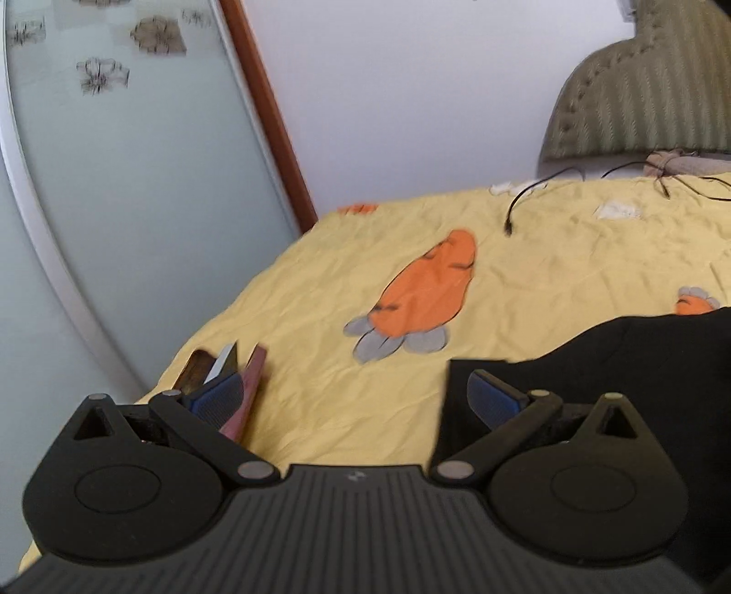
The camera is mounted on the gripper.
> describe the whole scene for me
A two-fingered black gripper is over a bed with a yellow sheet that has orange and grey carrot-like shapes on it. Black fabric lies on the right, a thin black cable runs across the far side, and a few slim items sit behind the left finger. A padded headboard is at the upper right, and a pale panel with flower designs stands on the left.
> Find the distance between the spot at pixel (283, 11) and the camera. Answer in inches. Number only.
31.2
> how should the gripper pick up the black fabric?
Pinch a raised fold or an edge of the cloth and lift slowly so it doesn't drag the sheet along.
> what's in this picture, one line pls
A gripper's view of a yellow patterned bedsheet with black cloth, a black cable and a few slim objects lying on it.
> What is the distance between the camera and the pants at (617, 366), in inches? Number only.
6.0
